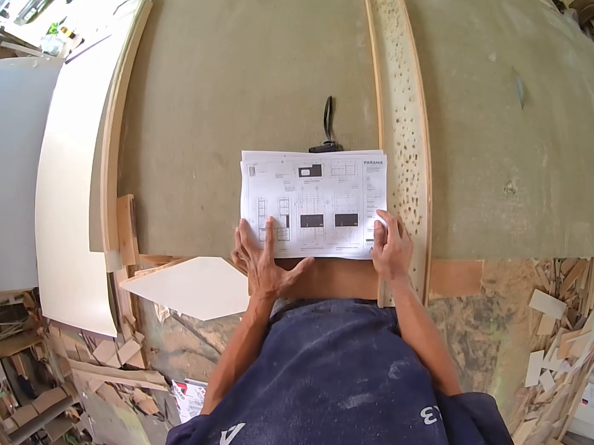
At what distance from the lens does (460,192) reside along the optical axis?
52.6 cm

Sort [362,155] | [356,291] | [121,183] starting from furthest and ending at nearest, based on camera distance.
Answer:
[121,183] → [356,291] → [362,155]

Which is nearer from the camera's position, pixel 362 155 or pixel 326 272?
pixel 362 155

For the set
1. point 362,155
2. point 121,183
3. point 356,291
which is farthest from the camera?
point 121,183

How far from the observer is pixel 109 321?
1.285 metres

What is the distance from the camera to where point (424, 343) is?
0.386m

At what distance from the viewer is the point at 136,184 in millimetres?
612

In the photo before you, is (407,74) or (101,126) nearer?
(407,74)

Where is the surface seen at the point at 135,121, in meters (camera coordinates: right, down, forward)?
(-0.465, -0.295, 0.611)

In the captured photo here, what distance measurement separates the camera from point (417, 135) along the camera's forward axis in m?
0.527

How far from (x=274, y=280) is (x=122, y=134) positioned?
60.4cm

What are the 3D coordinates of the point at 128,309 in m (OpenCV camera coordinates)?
(-1.084, 0.519, 1.356)

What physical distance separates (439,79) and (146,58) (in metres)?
0.841

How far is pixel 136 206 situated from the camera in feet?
2.008

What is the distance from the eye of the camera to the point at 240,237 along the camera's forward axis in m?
0.545

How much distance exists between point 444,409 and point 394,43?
0.758m

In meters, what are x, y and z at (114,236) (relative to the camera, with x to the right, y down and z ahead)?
(-0.481, 0.025, 0.573)

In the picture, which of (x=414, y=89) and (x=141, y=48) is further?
(x=141, y=48)

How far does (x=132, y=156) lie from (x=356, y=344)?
0.710 m

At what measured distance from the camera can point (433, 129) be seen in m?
0.535

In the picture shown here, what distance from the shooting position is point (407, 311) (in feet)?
1.447

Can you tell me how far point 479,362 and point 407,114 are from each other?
5.101ft

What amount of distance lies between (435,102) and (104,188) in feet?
2.833
